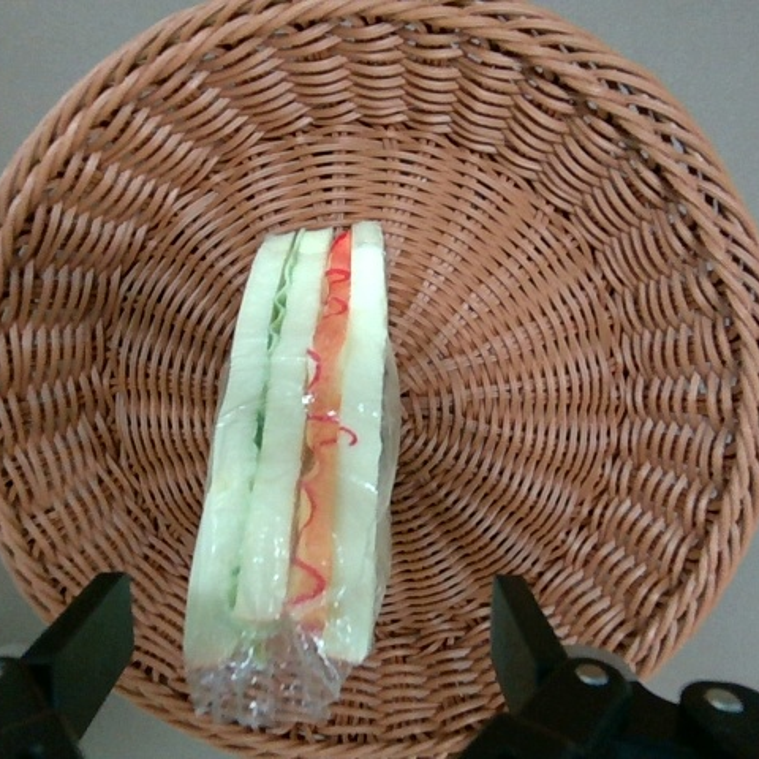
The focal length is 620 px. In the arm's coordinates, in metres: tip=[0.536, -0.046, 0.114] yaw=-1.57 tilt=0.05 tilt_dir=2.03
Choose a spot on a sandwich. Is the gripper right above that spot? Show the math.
Sandwich: pixel (302, 483)
Spot straight below the gripper: (316, 584)
Offset right in the picture ≈ -0.004 m
Offset up in the picture ≈ 0.025 m
Picture right, in the arm's axes = (cos(yaw), sin(yaw)) = (cos(-1.57), sin(-1.57)) = (0.001, -1.000)
Picture up, in the arm's axes = (-sin(yaw), cos(yaw)) = (1.000, 0.001)
Move = offset right * picture right + offset up * picture up = -0.004 * (0.001, -1.000) + 0.025 * (1.000, 0.001) = (0.025, 0.004) m
New position = tip + move = (0.536, -0.046) + (0.025, 0.004) = (0.561, -0.042) m
Length of the move = sqrt(0.025^2 + 0.004^2) = 0.025 m
Lined up (within 0.02 m)? 0.025 >= 0.02, so no
